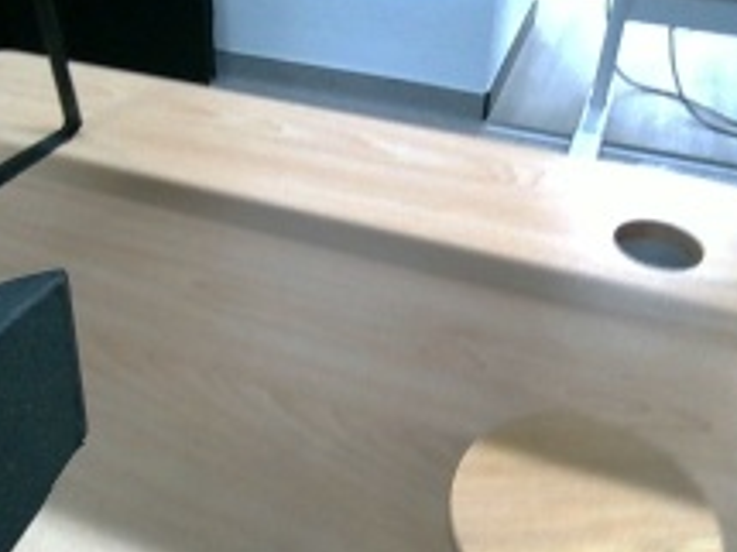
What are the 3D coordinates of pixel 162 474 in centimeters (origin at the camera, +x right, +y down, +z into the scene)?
(-8.0, 7.7, 29.1)

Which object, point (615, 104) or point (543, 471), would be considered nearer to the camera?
point (543, 471)

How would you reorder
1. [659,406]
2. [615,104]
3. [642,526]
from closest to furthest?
[642,526], [659,406], [615,104]

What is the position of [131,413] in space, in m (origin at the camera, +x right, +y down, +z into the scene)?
(-0.100, 0.058, 0.317)

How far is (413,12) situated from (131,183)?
1.569 m

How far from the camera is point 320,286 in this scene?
392mm

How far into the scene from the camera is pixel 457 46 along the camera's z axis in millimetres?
1937

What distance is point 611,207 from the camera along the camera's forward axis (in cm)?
45.8

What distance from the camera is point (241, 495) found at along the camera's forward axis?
0.284 m

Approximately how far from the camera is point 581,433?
0.602 feet

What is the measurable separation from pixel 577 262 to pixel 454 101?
5.411ft

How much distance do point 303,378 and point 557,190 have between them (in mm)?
229

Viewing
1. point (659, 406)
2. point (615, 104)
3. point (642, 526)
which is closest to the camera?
point (642, 526)

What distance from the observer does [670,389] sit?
1.090 ft

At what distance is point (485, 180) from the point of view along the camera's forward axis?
0.484 meters

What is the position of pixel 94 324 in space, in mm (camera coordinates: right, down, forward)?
(-134, 23, 364)

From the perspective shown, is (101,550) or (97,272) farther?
(97,272)

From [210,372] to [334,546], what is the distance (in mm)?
107

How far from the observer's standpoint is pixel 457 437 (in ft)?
1.013

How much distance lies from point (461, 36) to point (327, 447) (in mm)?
1778

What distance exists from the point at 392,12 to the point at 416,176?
60.29 inches

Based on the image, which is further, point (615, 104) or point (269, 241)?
point (615, 104)

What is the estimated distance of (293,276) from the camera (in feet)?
1.311
